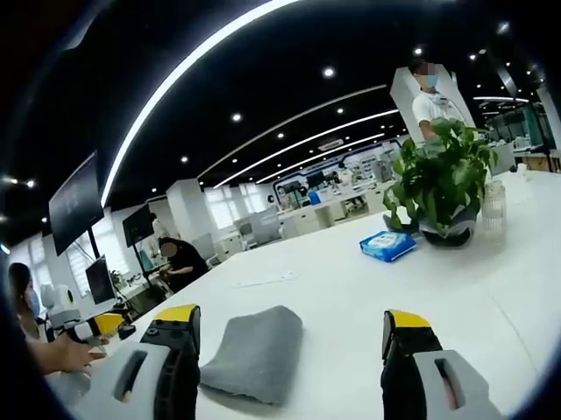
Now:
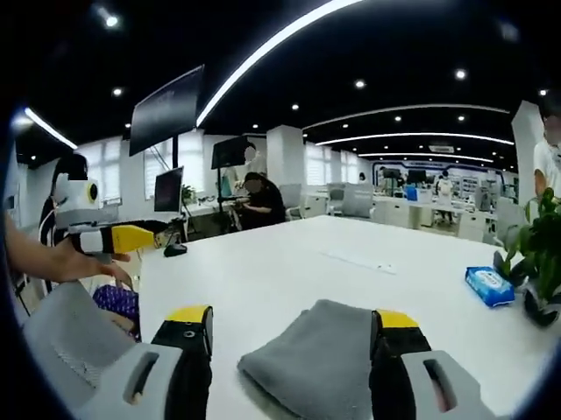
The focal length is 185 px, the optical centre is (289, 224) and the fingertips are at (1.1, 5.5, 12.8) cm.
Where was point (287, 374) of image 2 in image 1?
[221, 370]
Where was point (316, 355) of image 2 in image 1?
[236, 354]
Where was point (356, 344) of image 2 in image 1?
[260, 337]
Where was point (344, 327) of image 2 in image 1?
[250, 331]
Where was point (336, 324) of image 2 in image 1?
[244, 331]
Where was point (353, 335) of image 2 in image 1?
[257, 332]
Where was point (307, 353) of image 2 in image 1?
[229, 355]
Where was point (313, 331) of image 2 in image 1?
[230, 342]
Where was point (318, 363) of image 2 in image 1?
[238, 358]
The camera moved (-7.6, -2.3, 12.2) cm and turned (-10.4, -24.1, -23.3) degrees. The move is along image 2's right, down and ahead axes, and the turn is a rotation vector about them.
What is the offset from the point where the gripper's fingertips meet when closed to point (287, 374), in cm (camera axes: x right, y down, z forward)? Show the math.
Same point in image 1: (221, 370)
Lens distortion: significant, but it mostly cancels in the depth
Without the rotation = (221, 370) rotated by (10.4, 24.1, 23.3) degrees = (267, 295)
Disparity in y = 295 - 374 = -79 px
Pixels from centre = 295 - 224 = 71 px
Depth = (focal length * move down - pixels from centre * move ahead) / disparity = (185 * (-2.3) - 71 * 12.2) / (-79) = (-425.5 - 866.2) / (-79) = -1291.7 / (-79) = 16.4 cm
Right of the camera ≈ -0.3 cm
Down from the camera ≈ 17.5 cm
Offset = (right, down, depth) - fingertips = (-0.3, 17.5, 16.4) - (1.1, 5.5, 12.8) = (-1.4, 12.0, 3.6) cm
Would closing now pinch that exact spot? no
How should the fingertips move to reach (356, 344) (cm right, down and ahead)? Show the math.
Same point in image 1: (260, 337)
Lens distortion: too large to triangulate
Depth ≈ 18.5 cm
Right of the camera ≈ 8.3 cm
Down from the camera ≈ 15.0 cm
Offset = (right, down, depth) - fingertips = (8.3, 15.0, 18.5) - (1.1, 5.5, 12.8) = (7.2, 9.5, 5.7) cm
Would closing now pinch that exact spot? no
